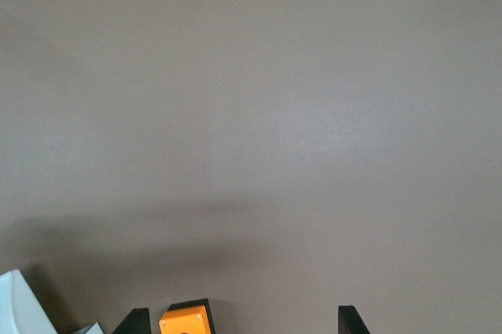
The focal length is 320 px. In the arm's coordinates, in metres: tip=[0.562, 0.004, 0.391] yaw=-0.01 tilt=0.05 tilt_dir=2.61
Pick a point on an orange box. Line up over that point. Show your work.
Orange box: at (185, 326)
Where the gripper would land: (266, 209)
Error right in the picture ≈ -0.132 m
Error up in the picture ≈ -0.185 m
Picture right, in the arm's axes = (cos(yaw), sin(yaw)) = (cos(-0.01), sin(-0.01)) = (1.000, -0.010)
Picture up, in the arm's axes = (-sin(yaw), cos(yaw)) = (0.010, 1.000)
Move = error right × picture right + error up × picture up = -0.132 × (1.000, -0.010) + (-0.185) × (0.010, 1.000) = (-0.134, -0.184) m
New position = tip + move = (0.562, 0.004) + (-0.134, -0.184) = (0.428, -0.180) m
Distance to move = √((-0.134)² + (-0.184)²) = 0.228 m
Already lined up (within 0.02 m)? 0.228 ≥ 0.02, so no
